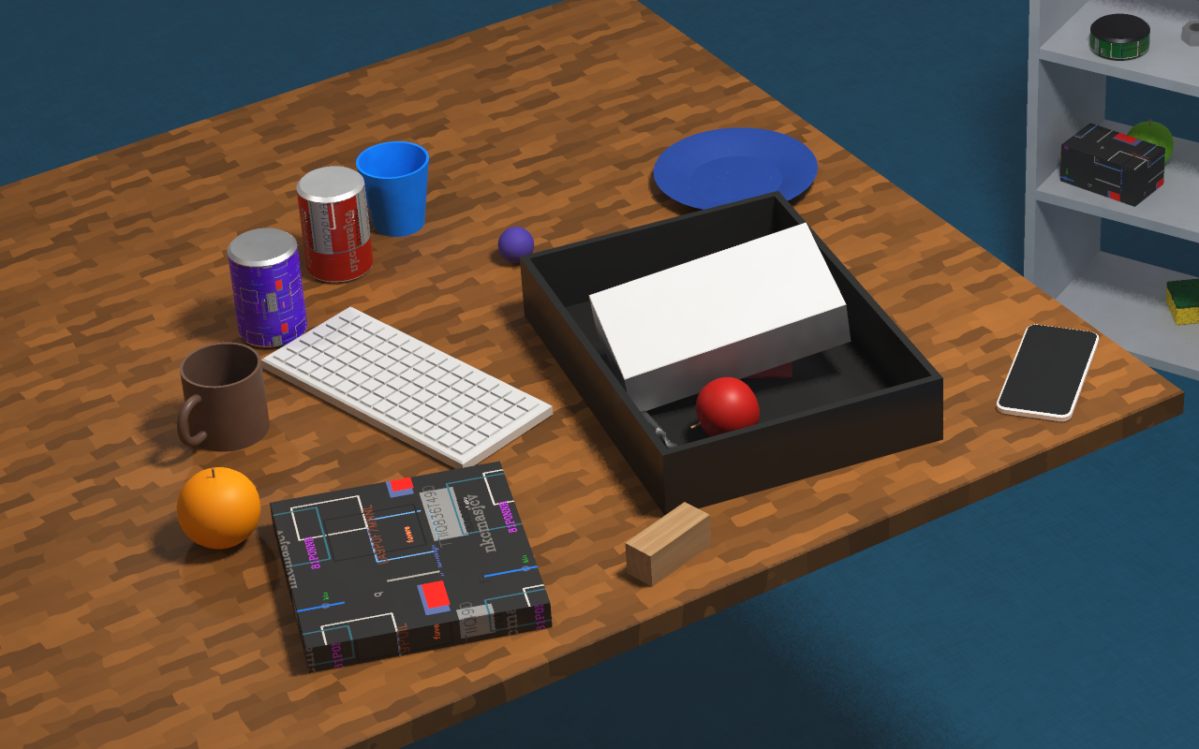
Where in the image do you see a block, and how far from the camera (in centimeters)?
(668, 544), 303.4 centimeters

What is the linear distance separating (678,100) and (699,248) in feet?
1.269

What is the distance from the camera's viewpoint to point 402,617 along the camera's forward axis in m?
2.974

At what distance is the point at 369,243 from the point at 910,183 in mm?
1938

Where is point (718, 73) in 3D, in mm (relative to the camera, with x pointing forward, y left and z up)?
(3857, -144, 362)

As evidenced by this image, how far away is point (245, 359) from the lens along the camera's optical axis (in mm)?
3288

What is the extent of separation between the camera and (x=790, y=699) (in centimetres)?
422.4

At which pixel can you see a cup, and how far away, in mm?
[395, 186], 3540 mm

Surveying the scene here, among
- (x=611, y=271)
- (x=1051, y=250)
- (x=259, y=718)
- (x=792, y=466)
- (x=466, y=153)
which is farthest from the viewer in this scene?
(x=1051, y=250)

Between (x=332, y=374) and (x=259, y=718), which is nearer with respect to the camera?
(x=259, y=718)

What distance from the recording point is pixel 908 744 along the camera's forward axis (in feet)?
13.573

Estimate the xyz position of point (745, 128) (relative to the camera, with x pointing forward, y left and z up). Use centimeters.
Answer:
(370.7, -16.8, 28.4)

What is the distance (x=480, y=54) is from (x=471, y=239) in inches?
16.85

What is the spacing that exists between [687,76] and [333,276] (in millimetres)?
585

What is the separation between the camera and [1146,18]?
4.683m

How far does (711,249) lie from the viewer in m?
3.477

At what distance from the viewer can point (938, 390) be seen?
10.413 ft

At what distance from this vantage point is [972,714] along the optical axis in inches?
164.50

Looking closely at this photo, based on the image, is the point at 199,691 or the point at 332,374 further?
the point at 332,374
